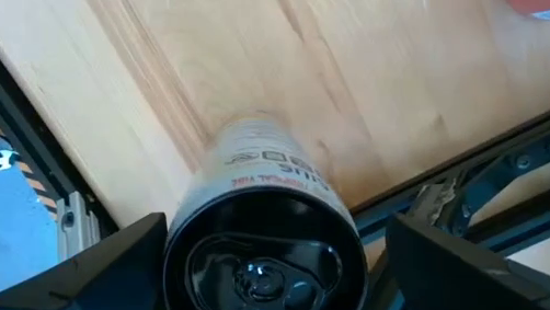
i need the depth for pixel column 233, row 10
[1] 8.8 inches
[2] 4.4 inches

[1]

How far are pixel column 230, row 33 and pixel column 327, row 126 from each other?
[1] 3.4 inches
[2] 1.6 inches

[1]

Which is farther away in this picture, pixel column 327, row 126 or pixel column 115, row 271?
[1] pixel column 115, row 271
[2] pixel column 327, row 126

[2]

Looking at this photo, is pixel column 230, row 33 or pixel column 440, row 305 farther from where the picture was taken?
[1] pixel column 230, row 33
[2] pixel column 440, row 305

[1]

